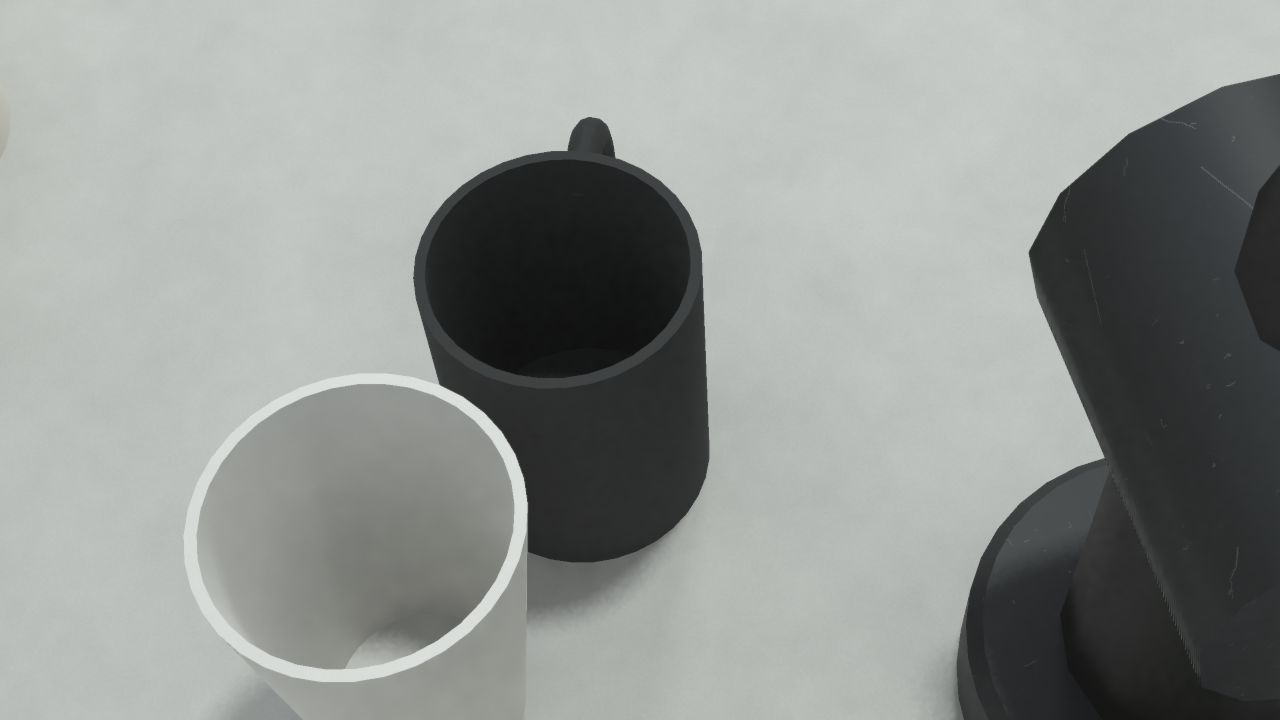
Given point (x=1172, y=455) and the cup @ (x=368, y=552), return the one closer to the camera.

Point (x=1172, y=455) is closest.

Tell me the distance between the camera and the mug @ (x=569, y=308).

It's 0.556 m away.

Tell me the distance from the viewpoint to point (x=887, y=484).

Roughly 0.550 m.

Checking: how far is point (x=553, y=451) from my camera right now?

0.485 m, roughly.

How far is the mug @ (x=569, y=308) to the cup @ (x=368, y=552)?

Roughly 0.102 m in a straight line.

